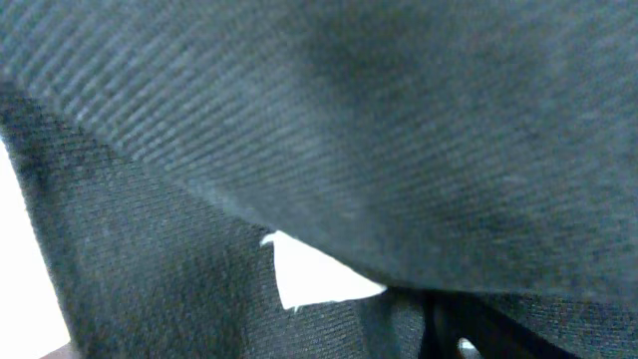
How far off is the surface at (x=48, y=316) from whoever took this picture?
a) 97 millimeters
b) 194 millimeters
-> a)
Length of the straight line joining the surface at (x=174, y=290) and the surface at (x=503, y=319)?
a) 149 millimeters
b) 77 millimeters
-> b)
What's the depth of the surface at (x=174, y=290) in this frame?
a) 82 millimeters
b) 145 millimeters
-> a)
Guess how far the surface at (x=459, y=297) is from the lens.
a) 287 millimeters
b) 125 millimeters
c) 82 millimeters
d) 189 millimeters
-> c)
